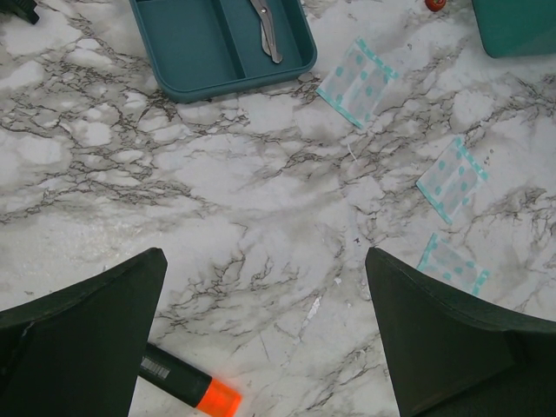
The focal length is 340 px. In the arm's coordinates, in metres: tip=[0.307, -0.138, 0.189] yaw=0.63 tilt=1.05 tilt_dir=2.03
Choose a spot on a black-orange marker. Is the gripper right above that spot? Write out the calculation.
Black-orange marker: pixel (186, 382)
Where the gripper would land: (216, 260)
Error right in the picture ~ -0.024 m
Error up in the picture ~ -0.101 m
Picture right, in the arm's axes = (cos(yaw), sin(yaw)) = (cos(0.63), sin(0.63)) = (0.808, 0.589)
Picture up, in the arm's axes = (-sin(yaw), cos(yaw)) = (-0.589, 0.808)
Move = error right * picture right + error up * picture up = -0.024 * (0.808, 0.589) + (-0.101) * (-0.589, 0.808) = (0.040, -0.096) m
New position = tip + move = (0.307, -0.138) + (0.040, -0.096) = (0.347, -0.234) m
Distance to move = sqrt(0.040**2 + (-0.096)**2) = 0.104 m
Lined up (within 0.02 m)? 0.104 >= 0.02, so no
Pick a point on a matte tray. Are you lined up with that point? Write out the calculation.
Matte tray: pixel (203, 47)
Where the gripper would land: (216, 260)
Error right in the picture ~ -0.021 m
Error up in the picture ~ 0.204 m
Picture right, in the arm's axes = (cos(yaw), sin(yaw)) = (cos(0.63), sin(0.63)) = (0.808, 0.589)
Picture up, in the arm's axes = (-sin(yaw), cos(yaw)) = (-0.589, 0.808)
Move = error right * picture right + error up * picture up = -0.021 * (0.808, 0.589) + 0.204 * (-0.589, 0.808) = (-0.137, 0.152) m
New position = tip + move = (0.307, -0.138) + (-0.137, 0.152) = (0.170, 0.014) m
Distance to move = sqrt((-0.137)**2 + 0.152**2) = 0.205 m
Lined up (within 0.02 m)? 0.205 >= 0.02, so no
